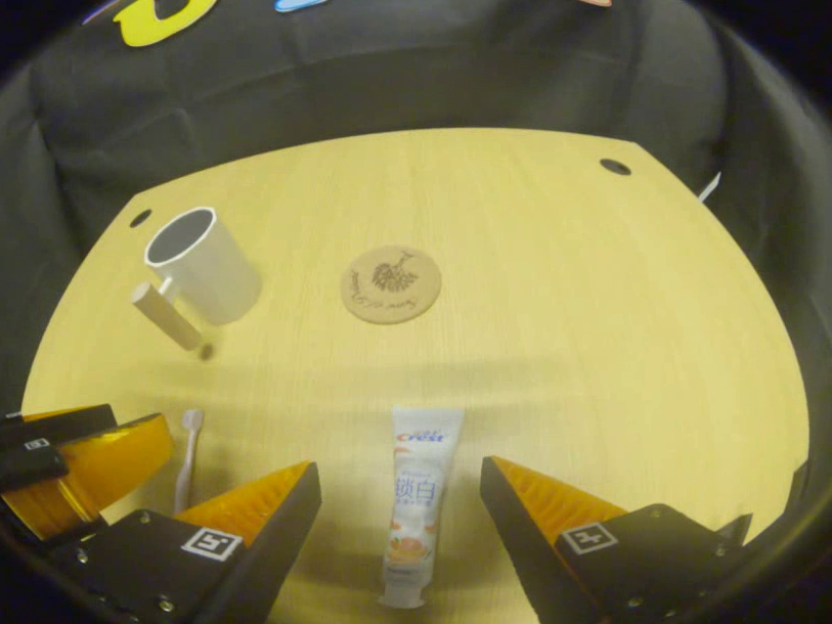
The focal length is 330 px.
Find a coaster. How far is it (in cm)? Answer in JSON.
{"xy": [392, 275], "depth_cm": 30.7}
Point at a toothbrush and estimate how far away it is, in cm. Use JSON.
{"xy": [191, 418], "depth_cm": 22.8}
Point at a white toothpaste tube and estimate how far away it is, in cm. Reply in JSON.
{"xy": [428, 427], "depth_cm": 20.1}
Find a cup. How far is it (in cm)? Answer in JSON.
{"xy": [196, 260], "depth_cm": 22.1}
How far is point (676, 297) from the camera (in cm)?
25.7
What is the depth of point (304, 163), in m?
0.484
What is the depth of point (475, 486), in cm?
19.6
